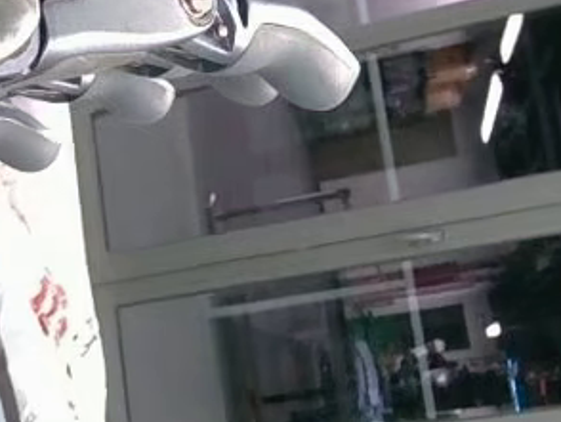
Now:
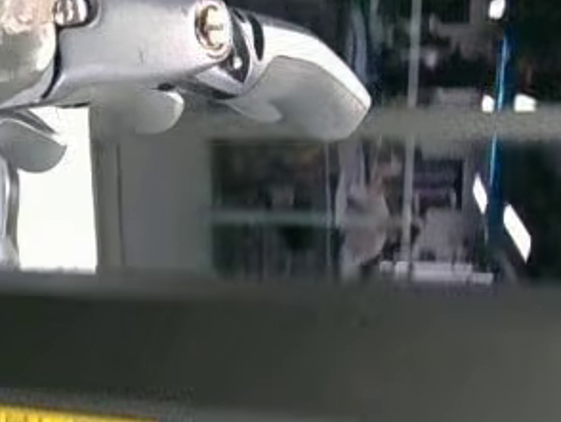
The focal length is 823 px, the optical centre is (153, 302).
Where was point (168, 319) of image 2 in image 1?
out of view
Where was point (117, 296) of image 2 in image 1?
out of view
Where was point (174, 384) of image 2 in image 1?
out of view
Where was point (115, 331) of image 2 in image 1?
out of view
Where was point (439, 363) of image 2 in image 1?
out of view
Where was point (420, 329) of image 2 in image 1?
out of view
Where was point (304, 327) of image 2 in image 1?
out of view
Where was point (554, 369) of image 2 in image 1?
out of view
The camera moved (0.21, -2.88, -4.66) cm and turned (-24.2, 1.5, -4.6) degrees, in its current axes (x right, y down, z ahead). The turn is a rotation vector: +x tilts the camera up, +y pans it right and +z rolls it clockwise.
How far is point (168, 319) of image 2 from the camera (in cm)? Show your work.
Match in image 1: out of view, so can't triangulate
Estimated depth ≈ 33.8 cm
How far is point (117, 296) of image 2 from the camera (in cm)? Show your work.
Match in image 1: out of view, so can't triangulate
Estimated depth ≈ 34.3 cm
